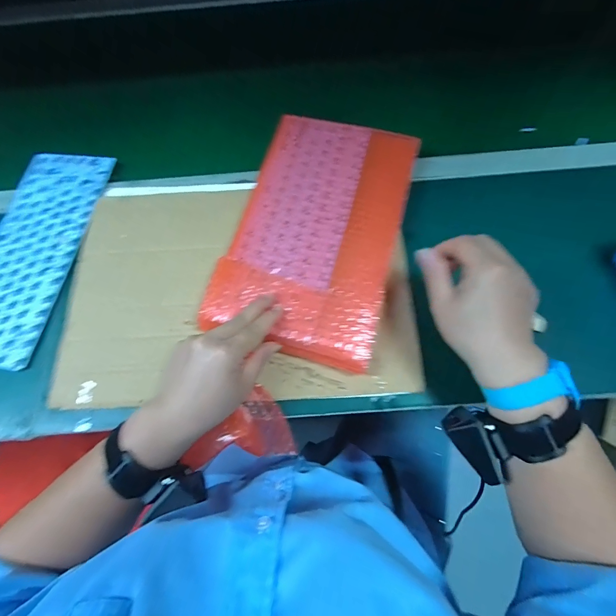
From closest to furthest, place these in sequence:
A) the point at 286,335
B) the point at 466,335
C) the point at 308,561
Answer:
1. the point at 308,561
2. the point at 466,335
3. the point at 286,335

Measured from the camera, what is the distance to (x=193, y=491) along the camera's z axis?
313mm

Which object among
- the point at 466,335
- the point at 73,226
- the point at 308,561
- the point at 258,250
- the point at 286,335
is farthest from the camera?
the point at 73,226

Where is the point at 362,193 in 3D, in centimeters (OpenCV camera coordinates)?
(6.8, -14.1, 43.2)

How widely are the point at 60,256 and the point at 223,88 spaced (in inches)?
21.40

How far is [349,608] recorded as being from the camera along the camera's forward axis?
0.197m

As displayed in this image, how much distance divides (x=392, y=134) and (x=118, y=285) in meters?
0.423

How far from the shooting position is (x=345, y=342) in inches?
14.42

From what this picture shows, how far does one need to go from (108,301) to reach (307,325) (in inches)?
11.03

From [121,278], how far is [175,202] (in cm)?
13.3

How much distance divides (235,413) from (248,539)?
0.440ft

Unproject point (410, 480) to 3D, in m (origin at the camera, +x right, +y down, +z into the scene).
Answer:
(0.161, 0.272, 0.549)

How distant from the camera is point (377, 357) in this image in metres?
0.389

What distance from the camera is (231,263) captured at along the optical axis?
401mm

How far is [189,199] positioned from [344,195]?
0.235 meters

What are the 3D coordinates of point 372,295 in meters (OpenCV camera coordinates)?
(0.070, -0.014, 0.384)

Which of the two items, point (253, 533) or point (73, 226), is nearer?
point (253, 533)

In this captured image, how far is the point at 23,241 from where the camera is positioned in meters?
0.464

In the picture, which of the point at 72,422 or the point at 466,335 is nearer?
the point at 466,335

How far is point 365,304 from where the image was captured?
1.243ft

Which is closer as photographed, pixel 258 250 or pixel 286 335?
pixel 286 335

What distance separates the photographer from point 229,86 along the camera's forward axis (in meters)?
0.773

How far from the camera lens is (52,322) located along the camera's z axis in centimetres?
42.4
